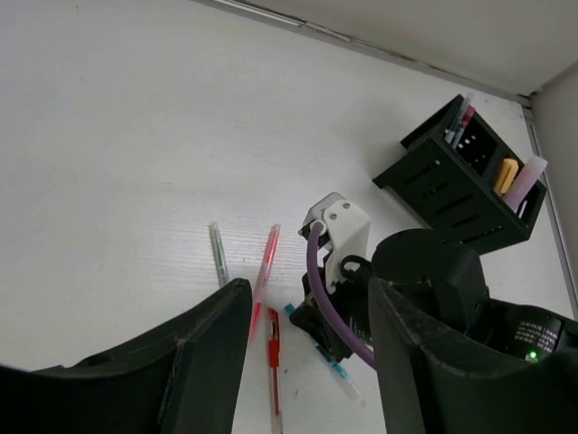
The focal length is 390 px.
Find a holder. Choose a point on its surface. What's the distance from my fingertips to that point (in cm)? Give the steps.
Where the fingertips would meet: at (308, 285), depth ≈ 14.9 cm
Holder: at (462, 181), depth ≈ 49.2 cm
Forward = object depth - fingertip depth = 49.2 - 14.9 = 34.3 cm
Right of the fingertips ≈ 17.9 cm
Down from the fingertips ≈ -9.3 cm
Total distance = sqrt(forward^2 + right^2 + down^2) = sqrt(34.3^2 + 17.9^2 + (-9.3)^2) = 39.8 cm
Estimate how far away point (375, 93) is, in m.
0.637
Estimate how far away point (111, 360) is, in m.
0.073
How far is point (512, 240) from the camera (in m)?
0.518
